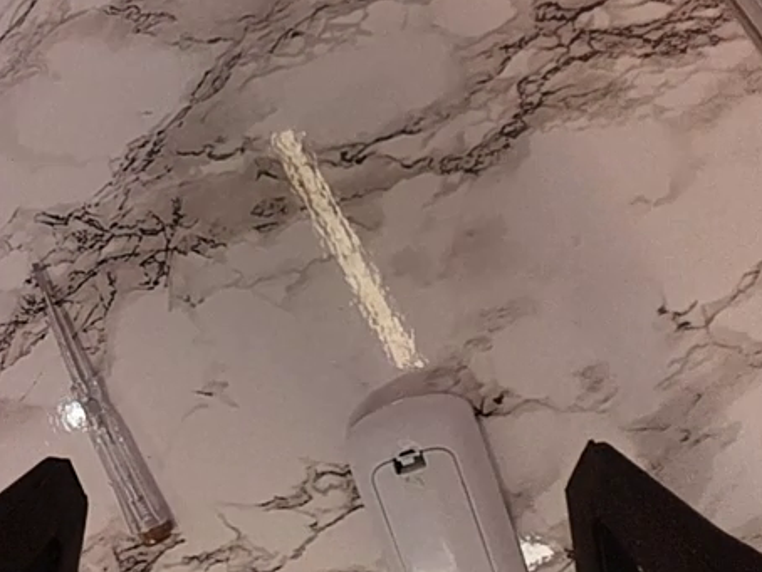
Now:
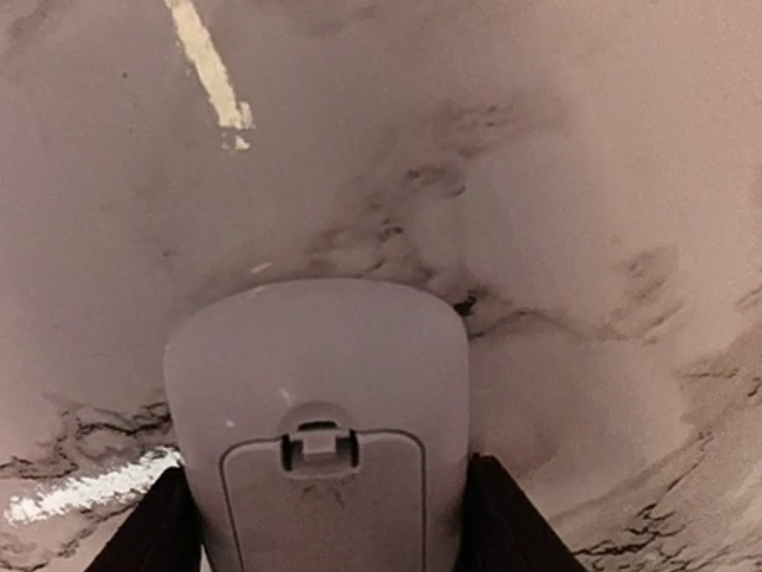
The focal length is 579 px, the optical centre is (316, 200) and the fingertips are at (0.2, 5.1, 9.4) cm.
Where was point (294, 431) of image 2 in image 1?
[398, 456]
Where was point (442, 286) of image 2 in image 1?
[487, 390]
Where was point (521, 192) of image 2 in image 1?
[519, 344]
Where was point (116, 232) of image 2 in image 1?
[339, 376]
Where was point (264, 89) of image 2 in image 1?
[401, 311]
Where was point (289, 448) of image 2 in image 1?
[397, 464]
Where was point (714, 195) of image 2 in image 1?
[627, 332]
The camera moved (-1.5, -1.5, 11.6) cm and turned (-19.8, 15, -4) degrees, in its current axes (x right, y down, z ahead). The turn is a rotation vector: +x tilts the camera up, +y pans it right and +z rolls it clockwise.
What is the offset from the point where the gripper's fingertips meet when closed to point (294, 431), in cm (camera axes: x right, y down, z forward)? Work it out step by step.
Same point in image 1: (398, 456)
Lens distortion: too large to triangulate
Estimated depth ≈ 7.7 cm
Right of the camera = (x - centre x) * depth / focal length = (294 - 316) * 7.7 / 579 = -0.3 cm
Down from the camera = (y - centre y) * depth / focal length = (431 - 200) * 7.7 / 579 = 3.1 cm
Offset = (right, down, depth) - fingertips = (-0.3, 3.1, 7.7) - (0.2, 5.1, 9.4) = (-0.5, -2.0, -1.7) cm
If I closed now, would that point be between the fingertips? no
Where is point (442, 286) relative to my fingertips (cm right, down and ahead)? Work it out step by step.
Same point in image 1: (487, 390)
Lens distortion: too large to triangulate
Estimated depth ≈ 8.9 cm
Right of the camera = (x - centre x) * depth / focal length = (442 - 316) * 8.9 / 579 = 1.9 cm
Down from the camera = (y - centre y) * depth / focal length = (286 - 200) * 8.9 / 579 = 1.3 cm
Offset = (right, down, depth) - fingertips = (1.9, 1.3, 8.9) - (0.2, 5.1, 9.4) = (1.7, -3.8, -0.5) cm
If I closed now, would that point be between the fingertips? no
